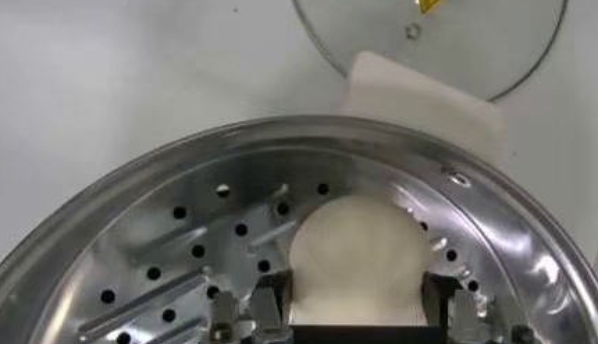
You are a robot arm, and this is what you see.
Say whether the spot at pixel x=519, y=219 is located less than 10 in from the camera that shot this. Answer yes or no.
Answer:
Yes
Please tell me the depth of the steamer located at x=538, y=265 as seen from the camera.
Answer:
Approximately 216 mm
